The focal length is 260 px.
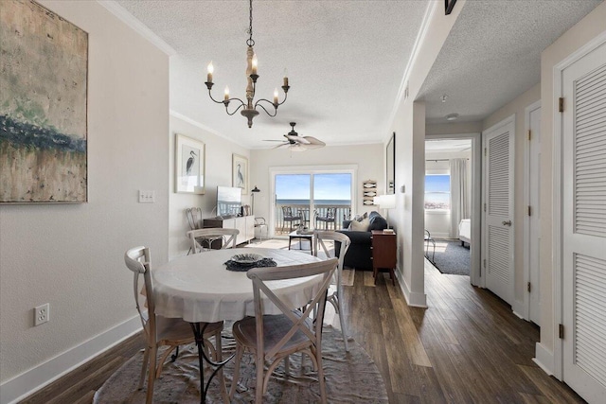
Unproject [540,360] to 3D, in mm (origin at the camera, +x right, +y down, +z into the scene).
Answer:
(1671, 1121, 1860)

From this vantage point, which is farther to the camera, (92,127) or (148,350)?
(92,127)

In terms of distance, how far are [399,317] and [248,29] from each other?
299cm

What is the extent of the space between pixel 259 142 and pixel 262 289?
613 centimetres

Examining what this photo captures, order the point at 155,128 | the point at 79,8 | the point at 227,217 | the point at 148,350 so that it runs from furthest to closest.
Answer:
the point at 227,217, the point at 155,128, the point at 79,8, the point at 148,350

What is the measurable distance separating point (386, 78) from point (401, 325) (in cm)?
275

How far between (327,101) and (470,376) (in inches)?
140

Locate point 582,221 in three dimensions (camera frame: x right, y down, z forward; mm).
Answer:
(1655, 118, 1562)

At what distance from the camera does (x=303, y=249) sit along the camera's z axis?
19.4ft

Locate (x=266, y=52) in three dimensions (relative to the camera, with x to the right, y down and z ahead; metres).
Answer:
(-0.36, -1.49, 2.62)

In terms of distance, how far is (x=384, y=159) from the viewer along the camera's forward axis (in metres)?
6.44

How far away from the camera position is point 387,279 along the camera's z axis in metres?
3.83

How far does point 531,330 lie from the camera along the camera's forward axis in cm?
236

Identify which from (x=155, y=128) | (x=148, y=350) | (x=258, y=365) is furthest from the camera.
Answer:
(x=155, y=128)

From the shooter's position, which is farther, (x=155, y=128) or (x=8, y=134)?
(x=155, y=128)

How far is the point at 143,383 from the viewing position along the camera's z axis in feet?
5.14

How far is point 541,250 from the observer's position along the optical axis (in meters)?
1.91

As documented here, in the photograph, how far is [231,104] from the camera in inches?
165

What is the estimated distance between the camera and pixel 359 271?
4277 millimetres

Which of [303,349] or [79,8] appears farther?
[79,8]

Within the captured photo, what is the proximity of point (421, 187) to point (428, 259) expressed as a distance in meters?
2.73

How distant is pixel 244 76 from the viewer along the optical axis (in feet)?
10.3

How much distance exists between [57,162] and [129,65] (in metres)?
1.03
